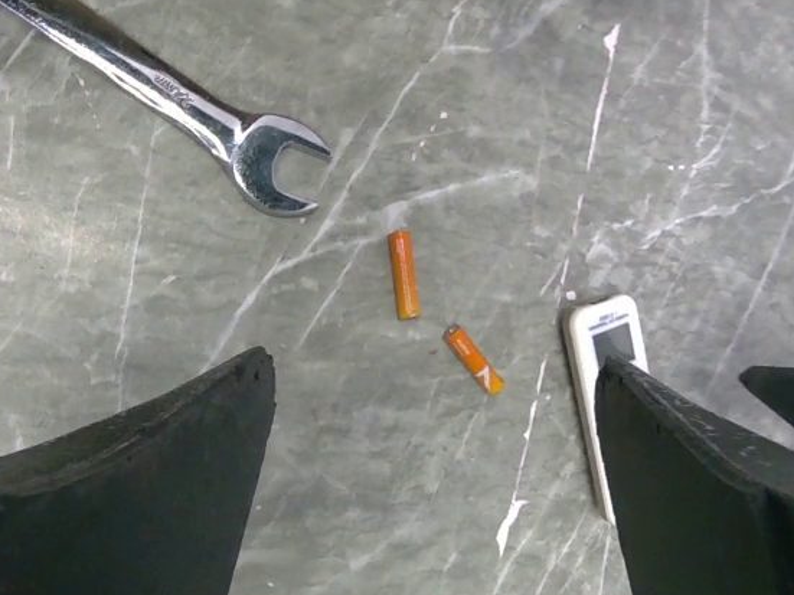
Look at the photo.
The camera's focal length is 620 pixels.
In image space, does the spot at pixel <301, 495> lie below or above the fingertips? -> Below
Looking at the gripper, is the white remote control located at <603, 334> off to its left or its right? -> Right
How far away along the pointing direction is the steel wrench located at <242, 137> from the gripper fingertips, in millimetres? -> Approximately 136 millimetres
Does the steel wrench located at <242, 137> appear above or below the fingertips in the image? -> Above
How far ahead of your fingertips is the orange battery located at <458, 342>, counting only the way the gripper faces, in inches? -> Approximately 3.9 inches
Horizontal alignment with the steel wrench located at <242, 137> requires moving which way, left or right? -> Left
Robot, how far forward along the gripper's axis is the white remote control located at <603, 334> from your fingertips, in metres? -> Approximately 0.122 metres
